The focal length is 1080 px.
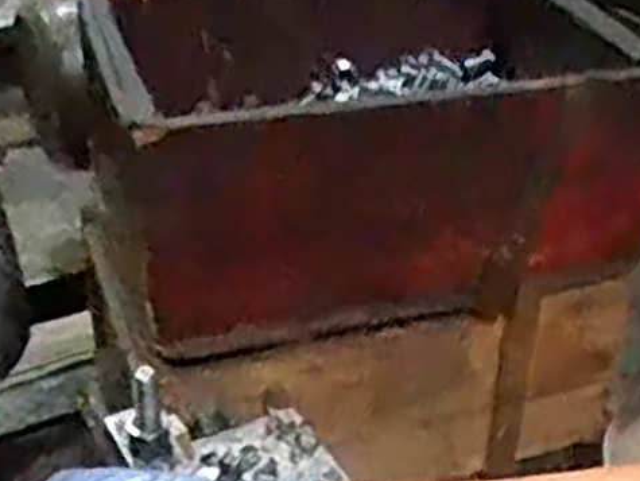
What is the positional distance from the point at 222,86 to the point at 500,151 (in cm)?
24.5

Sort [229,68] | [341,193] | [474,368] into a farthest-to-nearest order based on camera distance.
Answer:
[229,68] > [474,368] > [341,193]

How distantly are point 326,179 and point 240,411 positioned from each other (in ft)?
0.51

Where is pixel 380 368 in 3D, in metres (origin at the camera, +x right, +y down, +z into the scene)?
(0.040, 0.085, 0.711)

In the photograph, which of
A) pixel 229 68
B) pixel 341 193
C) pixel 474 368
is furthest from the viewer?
pixel 229 68

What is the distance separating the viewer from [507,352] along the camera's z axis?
749 millimetres

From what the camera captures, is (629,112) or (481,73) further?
(481,73)

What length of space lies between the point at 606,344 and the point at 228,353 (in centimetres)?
28.8

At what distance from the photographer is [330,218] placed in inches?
27.08

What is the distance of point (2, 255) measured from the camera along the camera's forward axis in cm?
66.2

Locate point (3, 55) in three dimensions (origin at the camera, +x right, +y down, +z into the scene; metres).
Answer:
(-0.347, -0.202, 1.199)

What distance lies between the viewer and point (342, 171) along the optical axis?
2.182ft

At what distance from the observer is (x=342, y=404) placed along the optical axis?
2.351 feet

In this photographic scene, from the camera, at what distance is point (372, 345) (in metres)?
0.71

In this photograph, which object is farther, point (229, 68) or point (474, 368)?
point (229, 68)

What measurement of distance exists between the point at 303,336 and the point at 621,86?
0.25 m

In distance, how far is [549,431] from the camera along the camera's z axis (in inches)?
33.71

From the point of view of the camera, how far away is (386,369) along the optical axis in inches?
28.11

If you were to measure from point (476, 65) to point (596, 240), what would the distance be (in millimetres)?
185

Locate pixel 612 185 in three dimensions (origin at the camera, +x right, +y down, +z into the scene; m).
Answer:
(0.195, -0.037, 0.714)

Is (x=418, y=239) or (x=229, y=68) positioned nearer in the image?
(x=418, y=239)

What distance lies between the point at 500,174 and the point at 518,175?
0.046ft

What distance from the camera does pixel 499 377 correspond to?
758 mm
